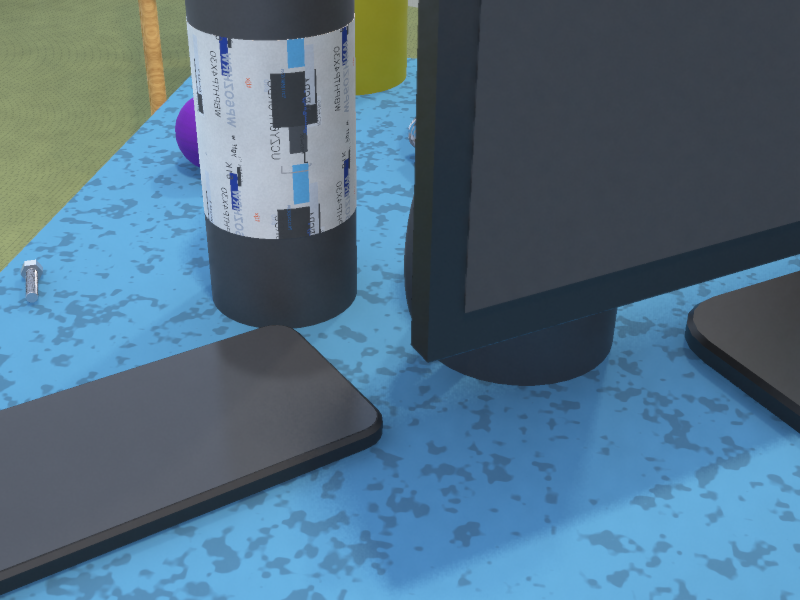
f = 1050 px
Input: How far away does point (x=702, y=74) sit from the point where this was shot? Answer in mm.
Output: 236
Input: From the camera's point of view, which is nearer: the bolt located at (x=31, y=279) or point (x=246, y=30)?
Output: point (x=246, y=30)
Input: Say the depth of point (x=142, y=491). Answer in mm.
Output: 318
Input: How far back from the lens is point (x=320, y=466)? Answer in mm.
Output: 339
